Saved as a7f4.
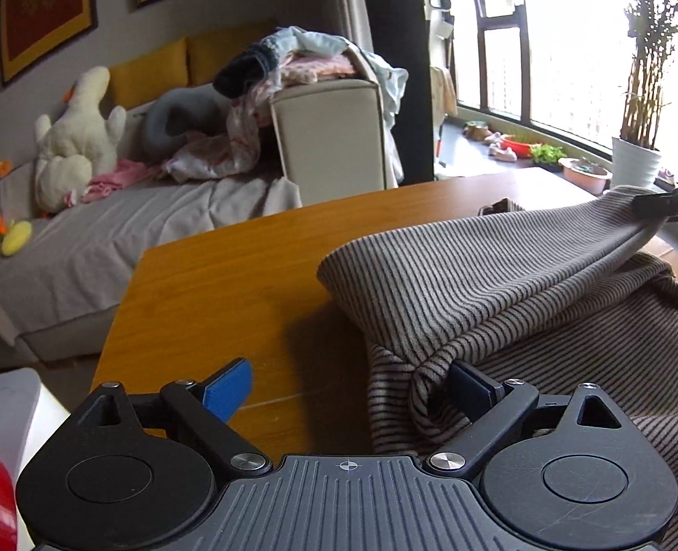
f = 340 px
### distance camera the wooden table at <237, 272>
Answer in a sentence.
The distance from the camera to the wooden table at <237, 272> is 308 mm.

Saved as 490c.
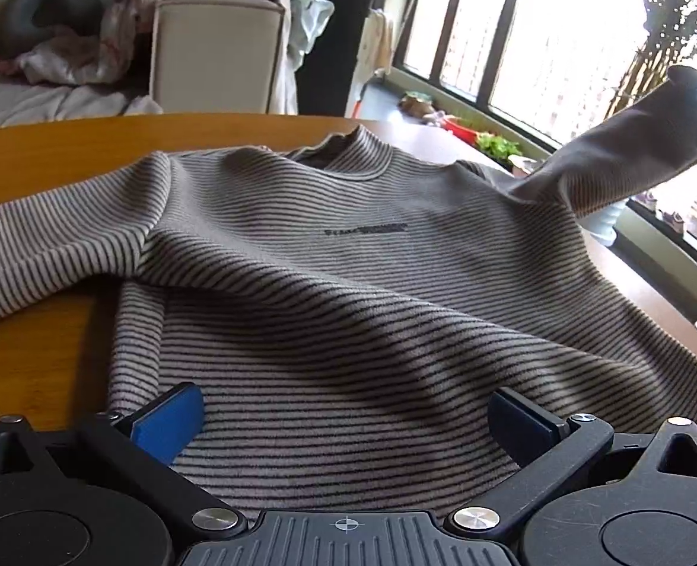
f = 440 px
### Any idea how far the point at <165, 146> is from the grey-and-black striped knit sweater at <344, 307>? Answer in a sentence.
Measured in 3D, the distance from the point at <165, 146> to the grey-and-black striped knit sweater at <344, 307> is 278 mm.

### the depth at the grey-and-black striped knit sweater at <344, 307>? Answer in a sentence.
The range from the camera to the grey-and-black striped knit sweater at <344, 307> is 171 mm.

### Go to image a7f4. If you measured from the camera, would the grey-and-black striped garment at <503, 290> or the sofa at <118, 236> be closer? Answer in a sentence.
Checking the grey-and-black striped garment at <503, 290> against the sofa at <118, 236>, the one with less depth is the grey-and-black striped garment.

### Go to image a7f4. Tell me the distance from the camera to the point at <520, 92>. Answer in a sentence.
From the lens, the point at <520, 92> is about 2385 mm away.

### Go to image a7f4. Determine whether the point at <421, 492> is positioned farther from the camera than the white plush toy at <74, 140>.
No.

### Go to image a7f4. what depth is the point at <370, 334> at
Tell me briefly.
The point at <370, 334> sits 167 mm from the camera.

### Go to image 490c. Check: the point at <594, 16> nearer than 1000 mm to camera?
No.

